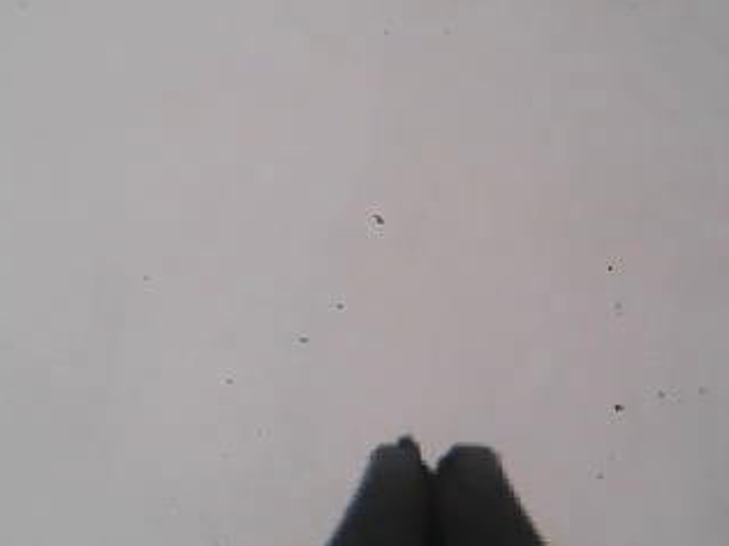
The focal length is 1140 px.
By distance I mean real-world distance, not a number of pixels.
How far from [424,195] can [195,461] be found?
0.414ft

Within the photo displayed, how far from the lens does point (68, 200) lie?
440mm

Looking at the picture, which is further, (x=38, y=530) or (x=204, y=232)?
(x=204, y=232)

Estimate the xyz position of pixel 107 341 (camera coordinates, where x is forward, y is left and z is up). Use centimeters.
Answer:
(37.8, 8.4, -2.2)

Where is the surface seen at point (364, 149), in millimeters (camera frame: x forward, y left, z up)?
(425, 0, 46)

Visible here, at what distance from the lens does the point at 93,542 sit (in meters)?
0.316

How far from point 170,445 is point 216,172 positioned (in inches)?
5.12

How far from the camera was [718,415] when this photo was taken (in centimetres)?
30.4

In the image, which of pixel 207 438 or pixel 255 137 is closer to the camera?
pixel 207 438

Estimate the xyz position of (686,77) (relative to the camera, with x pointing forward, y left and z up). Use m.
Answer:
(0.416, -0.120, 0.073)

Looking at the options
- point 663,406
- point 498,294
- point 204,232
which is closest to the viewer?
point 663,406

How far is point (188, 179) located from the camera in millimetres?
434

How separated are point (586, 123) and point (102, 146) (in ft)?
0.632

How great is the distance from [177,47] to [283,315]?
186mm

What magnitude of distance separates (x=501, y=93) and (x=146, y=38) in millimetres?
175

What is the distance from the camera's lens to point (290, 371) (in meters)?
0.350

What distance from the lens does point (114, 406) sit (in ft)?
1.164

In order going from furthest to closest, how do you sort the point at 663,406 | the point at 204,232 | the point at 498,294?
the point at 204,232
the point at 498,294
the point at 663,406

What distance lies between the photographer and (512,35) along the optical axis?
0.460m

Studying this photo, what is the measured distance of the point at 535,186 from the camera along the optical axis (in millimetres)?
391

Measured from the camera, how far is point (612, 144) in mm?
398

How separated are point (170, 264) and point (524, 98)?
0.478 feet

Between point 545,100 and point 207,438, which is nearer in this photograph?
point 207,438
